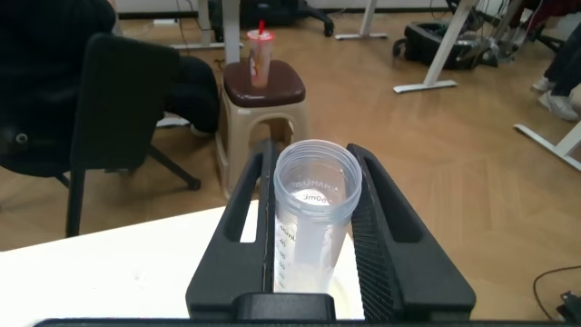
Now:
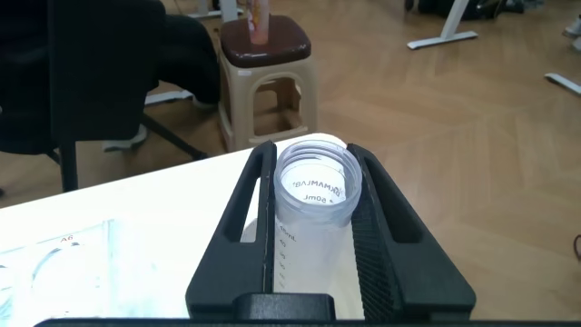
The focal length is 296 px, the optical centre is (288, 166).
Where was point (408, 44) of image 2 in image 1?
[394, 88]
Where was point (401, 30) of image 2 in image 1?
[388, 74]
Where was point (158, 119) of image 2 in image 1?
[156, 143]
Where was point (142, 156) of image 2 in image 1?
[139, 179]
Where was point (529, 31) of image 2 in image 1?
[502, 84]
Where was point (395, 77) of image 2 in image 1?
[380, 118]
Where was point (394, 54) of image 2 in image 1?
[381, 96]
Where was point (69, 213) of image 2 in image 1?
[112, 245]
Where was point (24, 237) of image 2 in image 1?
[78, 262]
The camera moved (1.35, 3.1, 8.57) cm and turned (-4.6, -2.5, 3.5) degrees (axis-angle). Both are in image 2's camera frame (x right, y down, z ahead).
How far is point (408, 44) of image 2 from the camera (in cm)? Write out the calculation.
Same point in image 1: (394, 88)
Lens distortion: small
With the camera's turn undone = (394, 88) rotated by (4.6, 2.5, -3.5) degrees = (406, 53)
Shift in y = 53 − 44 = 9 px, too small to triangulate
Estimated depth ≈ 188.7 cm
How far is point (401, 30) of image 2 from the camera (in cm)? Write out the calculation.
Same point in image 1: (388, 74)
Lens distortion: small
With the camera's turn undone = (388, 74) rotated by (4.6, 2.5, -3.5) degrees = (399, 39)
Shift in y = 39 − 30 = 9 px, too small to triangulate
Estimated depth ≈ 207.1 cm
